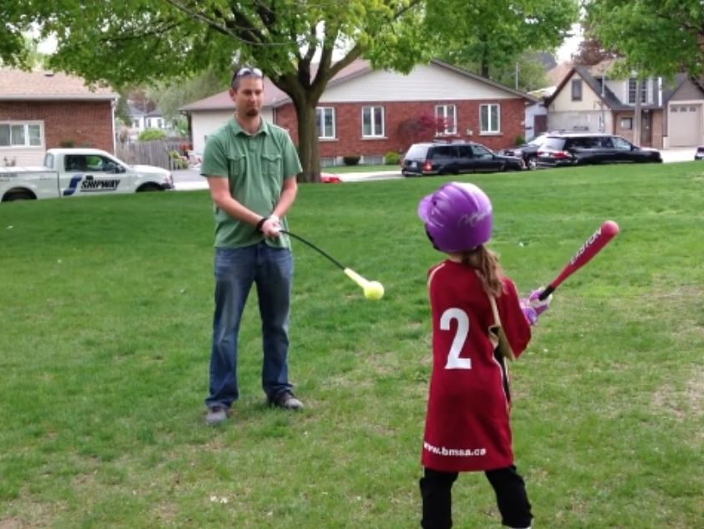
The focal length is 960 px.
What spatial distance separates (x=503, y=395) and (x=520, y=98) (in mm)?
48034

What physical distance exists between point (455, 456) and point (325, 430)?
6.46 ft

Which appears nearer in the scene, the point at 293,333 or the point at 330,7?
the point at 293,333

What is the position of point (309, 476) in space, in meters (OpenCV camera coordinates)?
(-0.20, 0.98, 4.49)

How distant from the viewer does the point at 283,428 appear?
17.0 feet

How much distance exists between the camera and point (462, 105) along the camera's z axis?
49.2 meters

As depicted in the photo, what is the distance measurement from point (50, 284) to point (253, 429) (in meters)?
5.83

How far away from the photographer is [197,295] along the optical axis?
934cm

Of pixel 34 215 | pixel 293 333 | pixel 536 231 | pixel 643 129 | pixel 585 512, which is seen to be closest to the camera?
pixel 585 512

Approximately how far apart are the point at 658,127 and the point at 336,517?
6160 centimetres

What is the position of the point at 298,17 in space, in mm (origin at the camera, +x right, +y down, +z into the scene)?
(-949, -4365, 17090)

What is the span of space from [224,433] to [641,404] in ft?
7.62

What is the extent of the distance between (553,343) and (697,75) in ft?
102

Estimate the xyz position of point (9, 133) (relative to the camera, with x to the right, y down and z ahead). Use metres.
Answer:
(-13.75, -5.26, 39.40)

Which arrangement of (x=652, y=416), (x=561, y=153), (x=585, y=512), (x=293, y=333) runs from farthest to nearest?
(x=561, y=153)
(x=293, y=333)
(x=652, y=416)
(x=585, y=512)

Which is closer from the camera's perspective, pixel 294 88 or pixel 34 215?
pixel 34 215

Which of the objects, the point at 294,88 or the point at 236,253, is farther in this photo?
the point at 294,88

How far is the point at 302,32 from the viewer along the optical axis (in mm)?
19422

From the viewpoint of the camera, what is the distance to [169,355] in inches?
274

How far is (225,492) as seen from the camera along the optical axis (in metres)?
4.35

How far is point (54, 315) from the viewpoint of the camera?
8.68 m

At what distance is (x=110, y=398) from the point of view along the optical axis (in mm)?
5894

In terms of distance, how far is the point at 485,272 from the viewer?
3.23 metres
